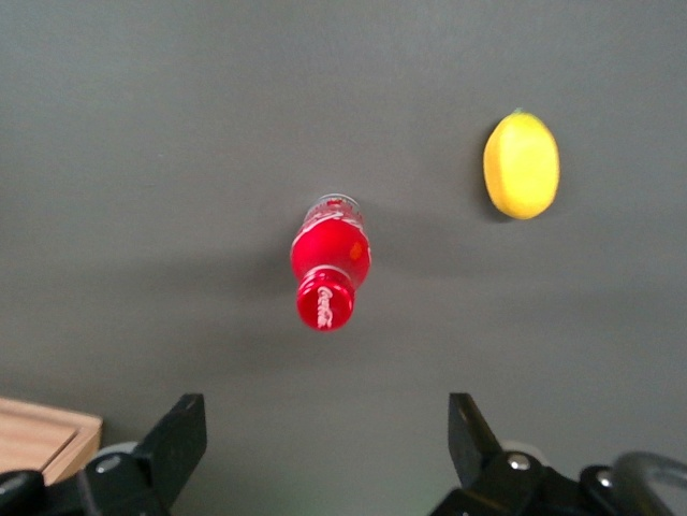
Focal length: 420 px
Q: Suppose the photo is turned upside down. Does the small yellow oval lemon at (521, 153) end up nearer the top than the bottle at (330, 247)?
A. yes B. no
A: B.
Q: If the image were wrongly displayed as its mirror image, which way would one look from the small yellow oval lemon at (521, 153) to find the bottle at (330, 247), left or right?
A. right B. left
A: A.
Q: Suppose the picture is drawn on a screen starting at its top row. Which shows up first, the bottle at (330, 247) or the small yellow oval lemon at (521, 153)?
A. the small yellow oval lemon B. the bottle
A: A.
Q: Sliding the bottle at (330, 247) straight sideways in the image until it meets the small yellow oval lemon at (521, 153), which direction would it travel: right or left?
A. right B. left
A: A.
